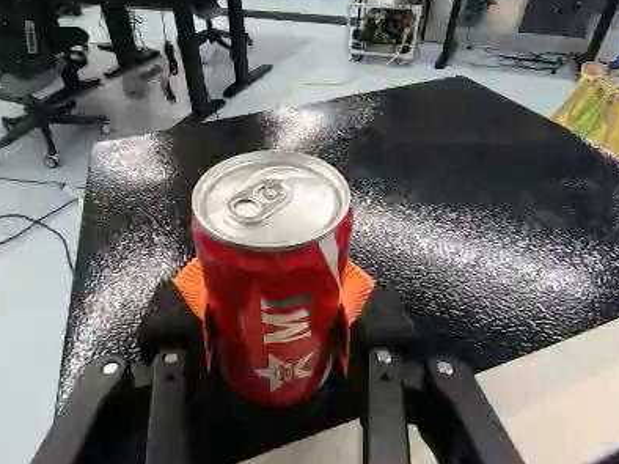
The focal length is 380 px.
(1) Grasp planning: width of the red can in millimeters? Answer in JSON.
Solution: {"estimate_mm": 47}
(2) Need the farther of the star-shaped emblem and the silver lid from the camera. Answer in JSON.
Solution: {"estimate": "star-shaped emblem"}
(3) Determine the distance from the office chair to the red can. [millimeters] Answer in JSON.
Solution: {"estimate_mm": 1903}
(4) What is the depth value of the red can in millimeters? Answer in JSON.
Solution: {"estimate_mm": 121}
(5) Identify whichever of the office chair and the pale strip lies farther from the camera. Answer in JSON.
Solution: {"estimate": "office chair"}
